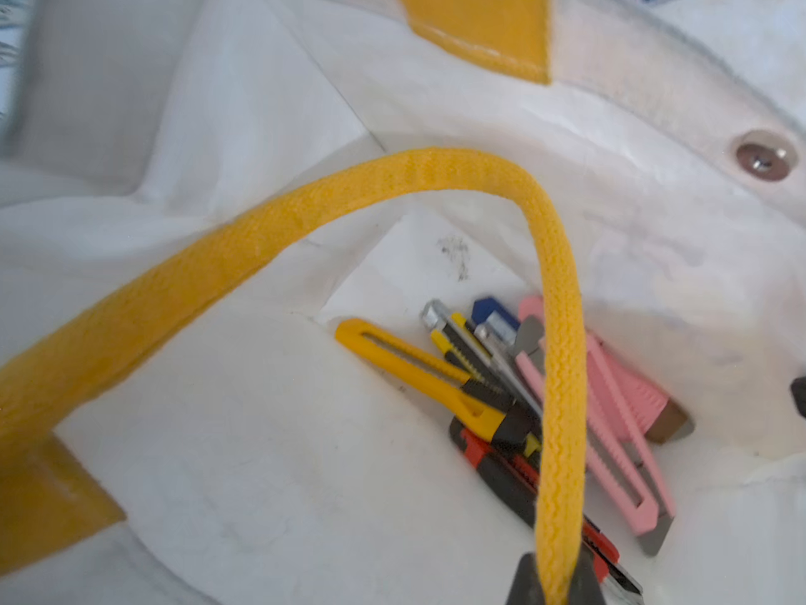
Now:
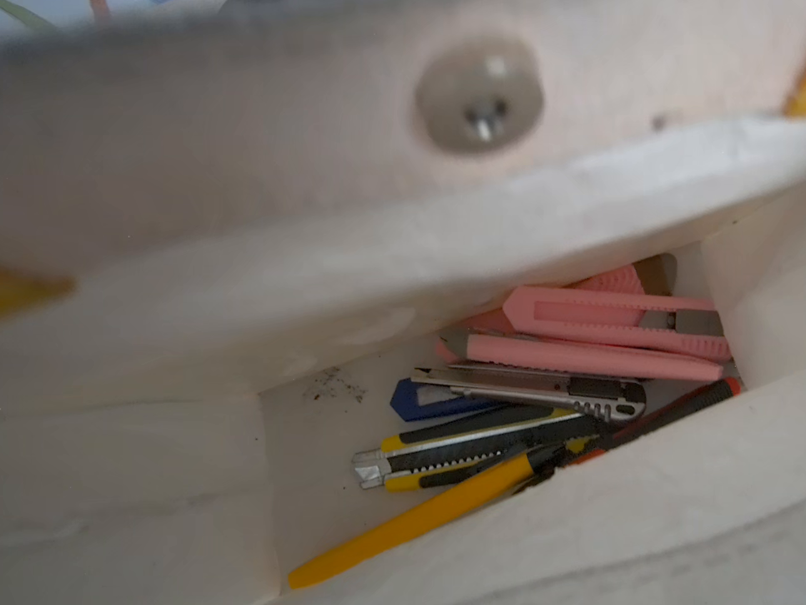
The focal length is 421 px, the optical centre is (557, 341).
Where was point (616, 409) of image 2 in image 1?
hidden
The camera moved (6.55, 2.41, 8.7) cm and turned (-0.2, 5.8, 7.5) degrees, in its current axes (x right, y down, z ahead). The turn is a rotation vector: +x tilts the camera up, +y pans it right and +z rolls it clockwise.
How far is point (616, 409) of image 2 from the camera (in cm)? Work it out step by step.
Same point in image 1: hidden, so can't triangulate
Depth by eye ≈ 23.7 cm
